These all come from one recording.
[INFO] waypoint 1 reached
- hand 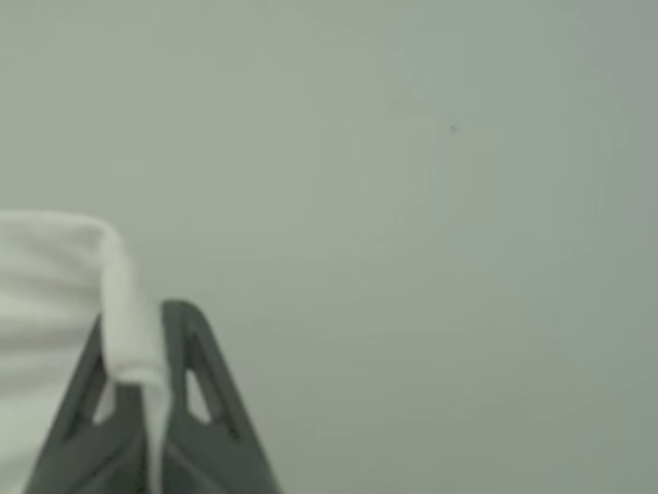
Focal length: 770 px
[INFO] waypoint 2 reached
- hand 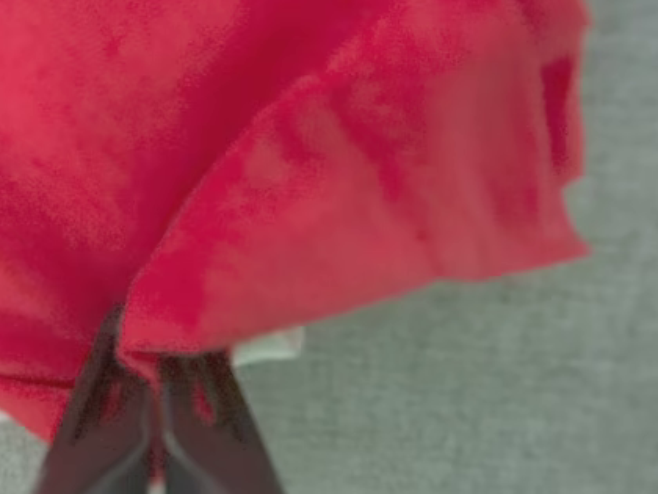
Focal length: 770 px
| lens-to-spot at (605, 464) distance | 11.8 centimetres |
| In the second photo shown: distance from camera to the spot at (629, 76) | 10.2 centimetres |
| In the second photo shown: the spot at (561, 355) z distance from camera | 11.2 centimetres |
